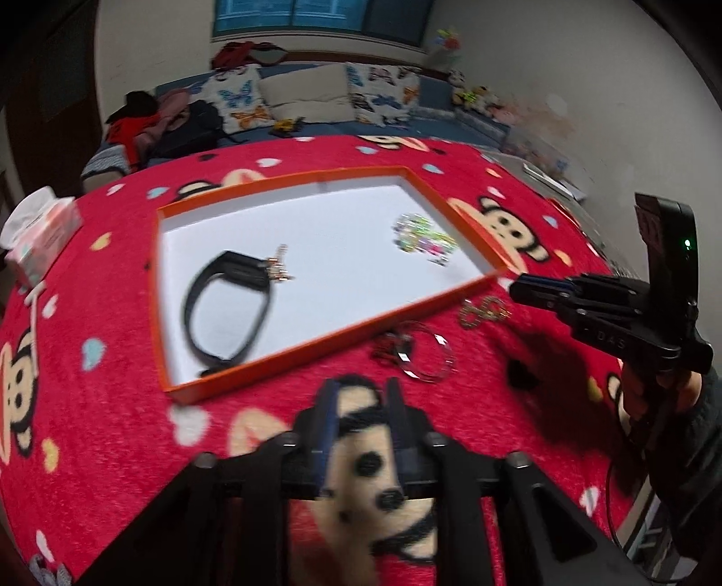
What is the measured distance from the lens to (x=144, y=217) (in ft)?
0.79

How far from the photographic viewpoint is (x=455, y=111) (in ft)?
5.94

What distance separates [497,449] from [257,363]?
17.5 centimetres

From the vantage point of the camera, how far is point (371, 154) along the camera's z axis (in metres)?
0.39

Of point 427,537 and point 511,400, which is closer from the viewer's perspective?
point 427,537

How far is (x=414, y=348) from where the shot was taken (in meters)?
0.21

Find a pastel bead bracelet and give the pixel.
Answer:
[424, 237]

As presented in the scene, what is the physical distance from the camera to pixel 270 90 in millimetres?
1177

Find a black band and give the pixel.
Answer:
[226, 311]

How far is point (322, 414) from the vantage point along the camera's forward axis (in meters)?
0.09

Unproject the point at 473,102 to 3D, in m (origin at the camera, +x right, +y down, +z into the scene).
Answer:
(0.916, -1.726, 1.644)

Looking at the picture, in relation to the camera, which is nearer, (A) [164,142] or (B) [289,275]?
(B) [289,275]

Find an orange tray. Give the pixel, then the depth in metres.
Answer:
(253, 374), 0.159 metres

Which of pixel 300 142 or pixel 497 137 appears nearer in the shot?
pixel 300 142

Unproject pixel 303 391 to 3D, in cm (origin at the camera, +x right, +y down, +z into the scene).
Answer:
(-3.7, 5.1, 17.3)

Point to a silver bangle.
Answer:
(429,356)

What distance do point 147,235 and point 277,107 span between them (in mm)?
1559

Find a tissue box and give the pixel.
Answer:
(41, 239)

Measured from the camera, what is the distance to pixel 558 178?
1.38 metres

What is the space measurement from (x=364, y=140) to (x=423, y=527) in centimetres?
53.6

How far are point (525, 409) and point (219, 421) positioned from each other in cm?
22.8

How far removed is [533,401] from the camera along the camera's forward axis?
0.636ft

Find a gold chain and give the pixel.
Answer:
(483, 311)
